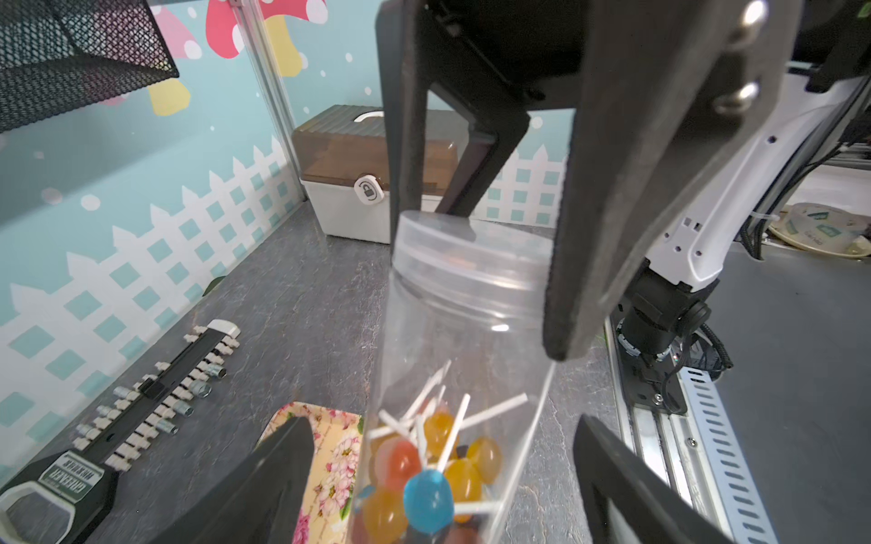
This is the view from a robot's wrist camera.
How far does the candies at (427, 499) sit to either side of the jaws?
0.004 metres left

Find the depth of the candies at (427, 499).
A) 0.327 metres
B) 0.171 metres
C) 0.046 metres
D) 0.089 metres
D) 0.089 metres

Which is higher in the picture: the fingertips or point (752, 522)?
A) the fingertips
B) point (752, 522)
A) the fingertips

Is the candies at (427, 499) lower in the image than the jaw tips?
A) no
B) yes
B) yes

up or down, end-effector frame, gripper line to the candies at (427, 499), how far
0.010 metres down

